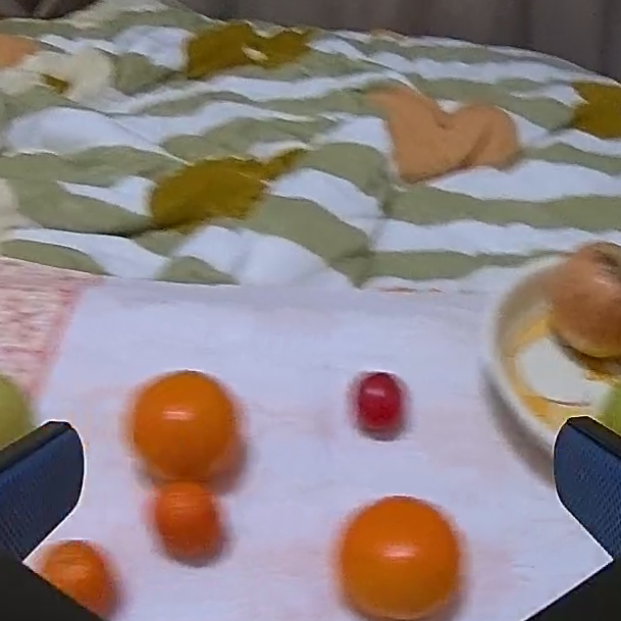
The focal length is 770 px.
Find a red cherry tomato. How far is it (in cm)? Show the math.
Pixel: (377, 394)
Edges: (379, 372), (379, 435)
Size in pixels = 435 - 372 = 63 px
Actual size: about 3.4 cm
Distance = focal length * actual size / size in pixels = 770 * 3.4 / 63 = 41.6 cm
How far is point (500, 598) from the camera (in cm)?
32.7
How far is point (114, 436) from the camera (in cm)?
39.3
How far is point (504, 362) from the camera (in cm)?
44.1
